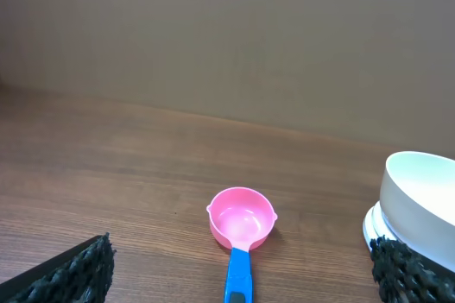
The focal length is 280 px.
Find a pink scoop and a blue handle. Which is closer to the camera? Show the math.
Pink scoop: pixel (242, 214), depth ≈ 34.5 cm
Blue handle: pixel (237, 292), depth ≈ 24.7 cm
Comparison: 24.7 < 34.5
Closer to the camera: blue handle
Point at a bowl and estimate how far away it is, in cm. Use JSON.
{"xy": [454, 209], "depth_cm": 36.4}
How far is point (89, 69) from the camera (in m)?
0.590
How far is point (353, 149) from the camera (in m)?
0.592
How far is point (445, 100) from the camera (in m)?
0.587
